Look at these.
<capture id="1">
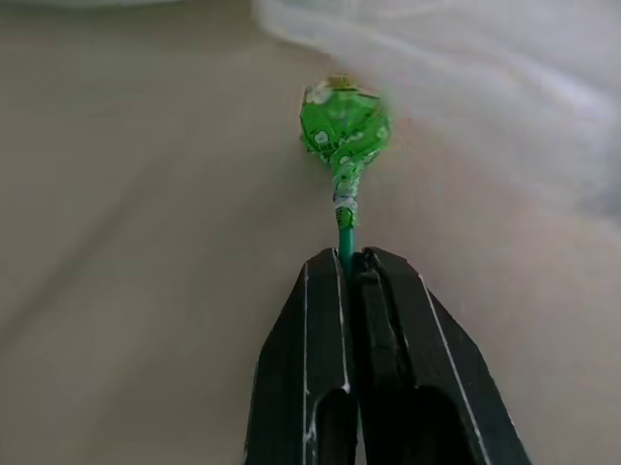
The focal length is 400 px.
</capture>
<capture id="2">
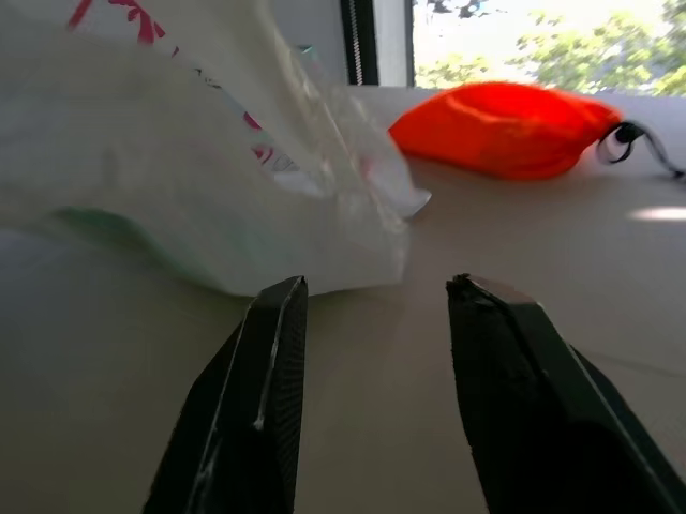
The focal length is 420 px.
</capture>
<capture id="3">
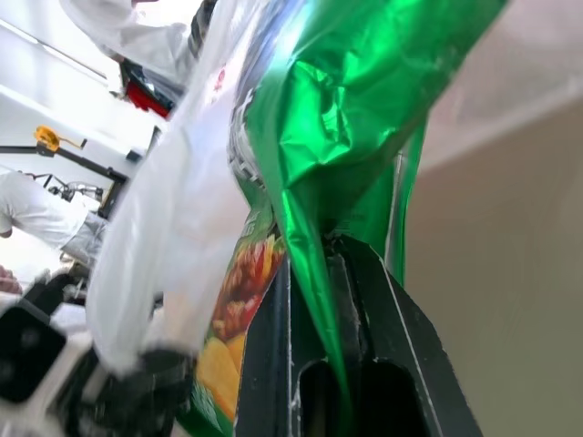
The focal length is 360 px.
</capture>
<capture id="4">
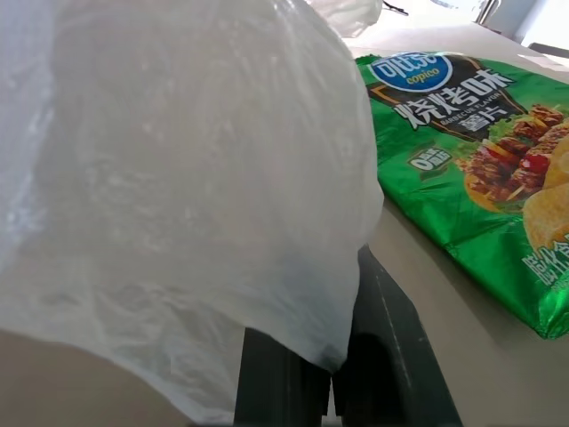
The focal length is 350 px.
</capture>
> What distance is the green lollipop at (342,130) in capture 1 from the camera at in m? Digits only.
0.113
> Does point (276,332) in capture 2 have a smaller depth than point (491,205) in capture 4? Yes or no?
Yes
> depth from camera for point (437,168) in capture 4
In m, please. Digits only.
0.176
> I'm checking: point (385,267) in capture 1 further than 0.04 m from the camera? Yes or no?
Yes
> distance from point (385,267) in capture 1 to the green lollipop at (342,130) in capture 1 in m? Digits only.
0.051
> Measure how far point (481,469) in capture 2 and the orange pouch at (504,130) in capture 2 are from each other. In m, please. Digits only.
0.296
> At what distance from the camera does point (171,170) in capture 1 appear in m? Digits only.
0.114
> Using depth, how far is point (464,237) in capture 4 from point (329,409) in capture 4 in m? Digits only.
0.110
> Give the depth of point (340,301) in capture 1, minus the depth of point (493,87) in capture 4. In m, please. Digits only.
-0.143
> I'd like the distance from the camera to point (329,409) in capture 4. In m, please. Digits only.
0.071
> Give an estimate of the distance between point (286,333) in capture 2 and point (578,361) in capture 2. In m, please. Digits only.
0.047
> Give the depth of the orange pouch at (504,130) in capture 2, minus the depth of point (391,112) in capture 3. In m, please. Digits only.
0.256
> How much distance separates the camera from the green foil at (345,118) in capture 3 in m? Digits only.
0.065
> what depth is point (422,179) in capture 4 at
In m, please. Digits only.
0.175
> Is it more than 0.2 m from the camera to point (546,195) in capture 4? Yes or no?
No
